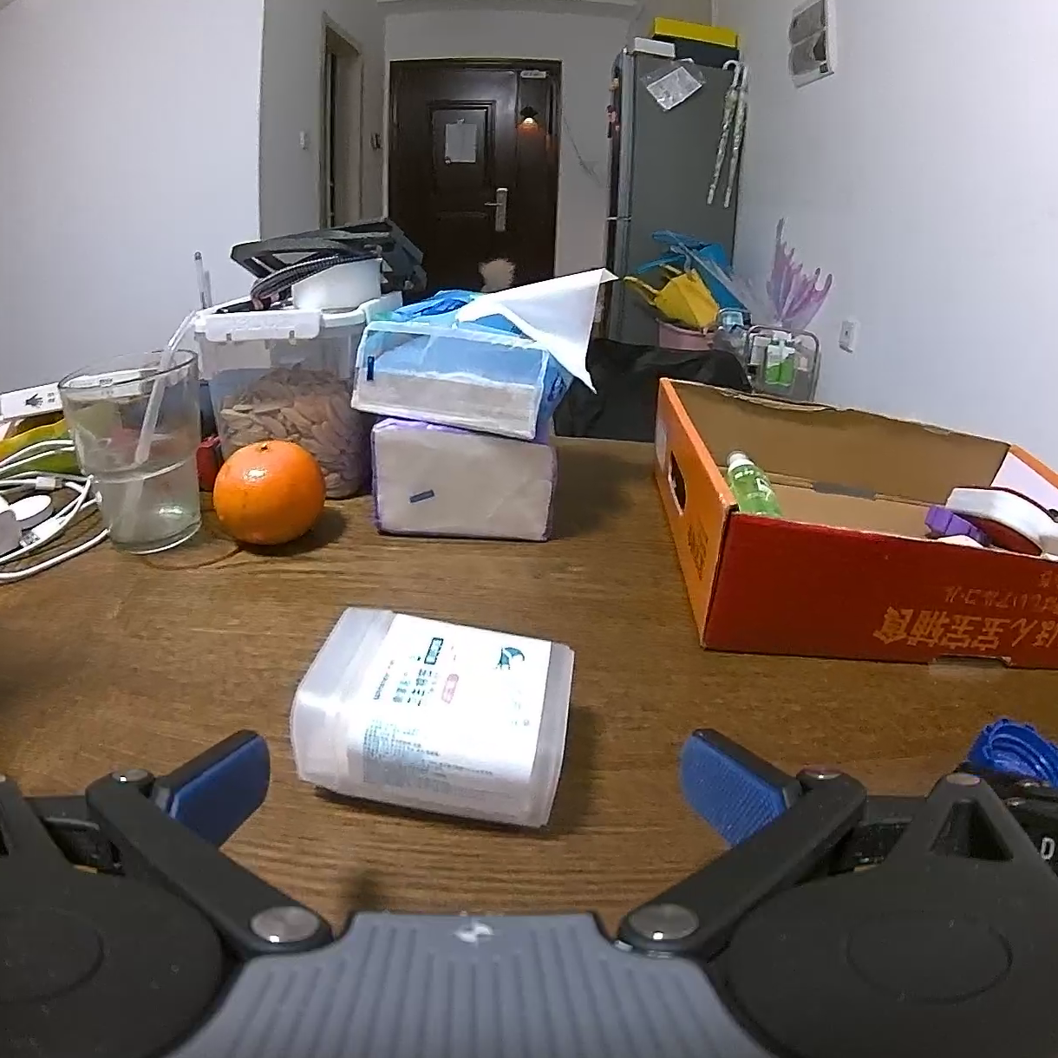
Measuring sideways from the cardboard box at 839,578, which edge of the frame, left or right, could a ruler reach only in the longest distance?
left

To centre the cardboard box at 839,578 in the photo, should the cardboard box at 839,578 be slid right or left, as seen from the camera?
left

If the photo were rotated 360 degrees, which side would the plastic tub at 280,371 end up on, right or left?
left

